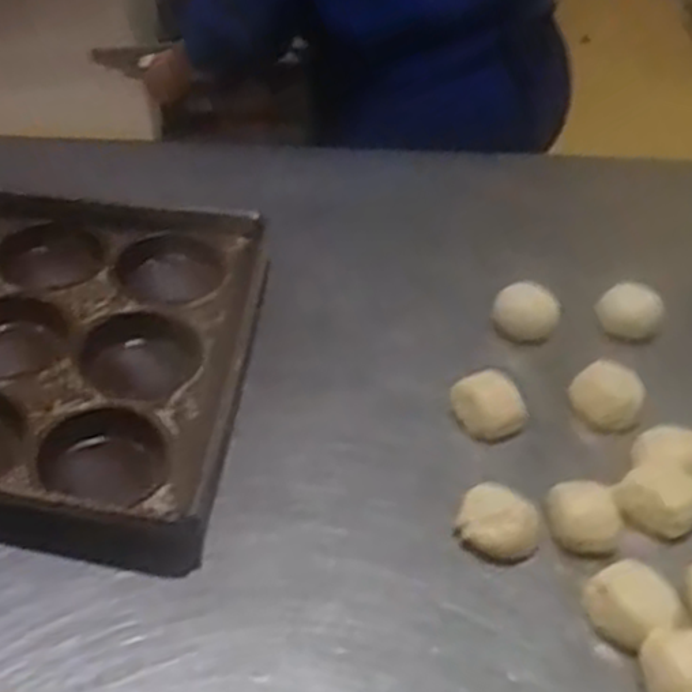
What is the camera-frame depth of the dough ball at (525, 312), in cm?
90.2
